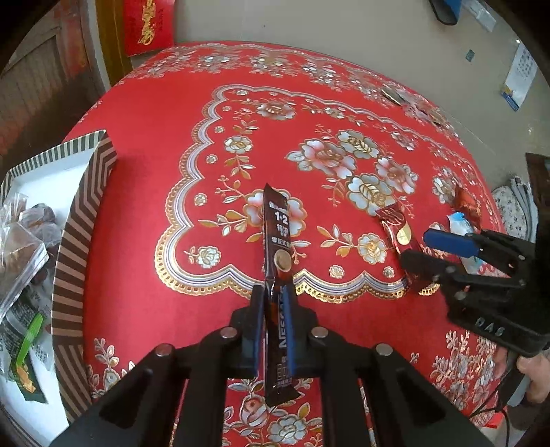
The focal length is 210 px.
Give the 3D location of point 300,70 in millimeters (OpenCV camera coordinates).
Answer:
(53, -309, 300)

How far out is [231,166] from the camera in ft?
0.57

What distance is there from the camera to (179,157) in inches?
6.78

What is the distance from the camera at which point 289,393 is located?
10.6 cm

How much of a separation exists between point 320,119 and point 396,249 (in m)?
0.18

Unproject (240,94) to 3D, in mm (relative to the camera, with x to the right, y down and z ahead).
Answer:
(-41, -187, 230)

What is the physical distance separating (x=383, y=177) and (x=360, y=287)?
0.13 metres

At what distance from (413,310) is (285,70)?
40.2 centimetres

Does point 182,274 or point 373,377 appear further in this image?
point 182,274

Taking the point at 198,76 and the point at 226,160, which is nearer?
the point at 226,160

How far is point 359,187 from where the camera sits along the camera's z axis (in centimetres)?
19.0

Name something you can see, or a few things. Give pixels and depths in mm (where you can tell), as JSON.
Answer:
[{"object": "brown-and-cream striped box", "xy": [79, 220]}, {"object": "red floral tablecloth", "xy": [154, 154], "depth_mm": 170}, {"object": "green-labelled packet", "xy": [24, 358]}]

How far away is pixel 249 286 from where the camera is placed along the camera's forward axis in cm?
13.7

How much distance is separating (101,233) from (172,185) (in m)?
0.07

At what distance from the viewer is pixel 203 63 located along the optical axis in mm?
275

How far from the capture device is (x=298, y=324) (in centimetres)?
8.4

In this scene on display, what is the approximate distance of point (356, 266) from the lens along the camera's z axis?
15.5cm
